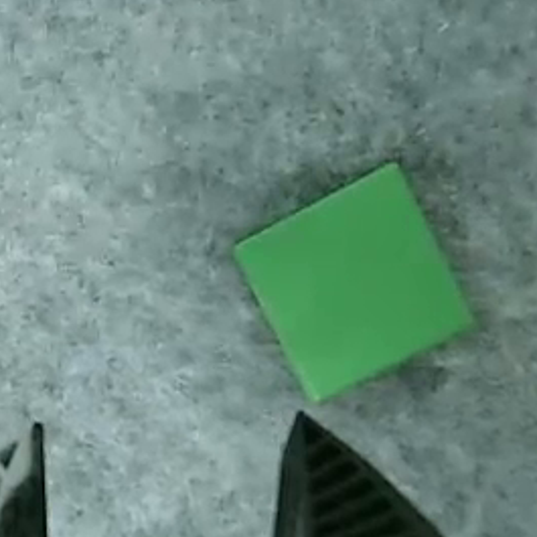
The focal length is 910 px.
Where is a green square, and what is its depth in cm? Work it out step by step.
Position in the image: (351, 280)
Endpoints: (270, 324), (437, 241)
Size in the image = sqrt((437 - 270)**2 + (324 - 241)**2) = 186 px
Physical size ~ 3.6 cm
Distance = focal length * physical size / size in the image = 910 * 3.6 / 186 = 17.6 cm
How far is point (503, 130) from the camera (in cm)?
18.4
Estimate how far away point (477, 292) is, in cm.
18.7
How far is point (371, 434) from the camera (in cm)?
19.1
